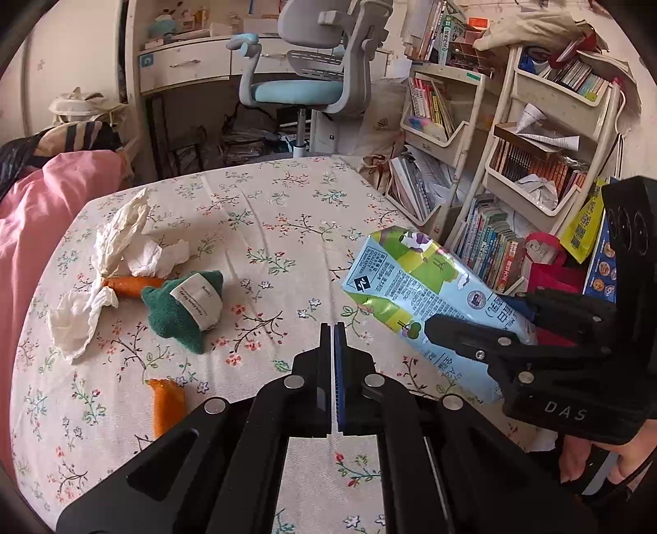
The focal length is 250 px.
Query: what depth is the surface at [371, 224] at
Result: I'd estimate 29.4 centimeters.
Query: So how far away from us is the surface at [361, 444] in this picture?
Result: It's about 12.5 centimeters away.
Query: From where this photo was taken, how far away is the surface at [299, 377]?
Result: Roughly 8.0 centimeters.
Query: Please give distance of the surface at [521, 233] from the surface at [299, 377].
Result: They're about 100.1 centimeters apart.
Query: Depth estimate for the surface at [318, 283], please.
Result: That's 22.1 centimeters.
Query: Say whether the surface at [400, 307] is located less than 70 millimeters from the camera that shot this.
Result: no
